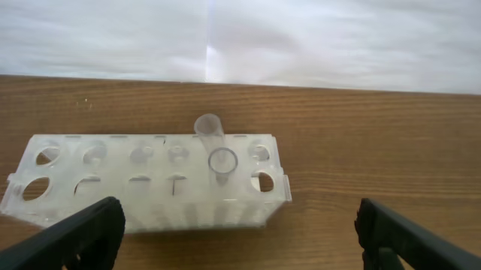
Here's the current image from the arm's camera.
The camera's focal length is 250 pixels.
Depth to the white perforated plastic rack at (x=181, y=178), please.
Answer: 17.7 centimetres
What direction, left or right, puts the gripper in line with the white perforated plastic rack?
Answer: Left
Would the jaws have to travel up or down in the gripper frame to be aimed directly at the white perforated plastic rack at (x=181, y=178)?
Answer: Down
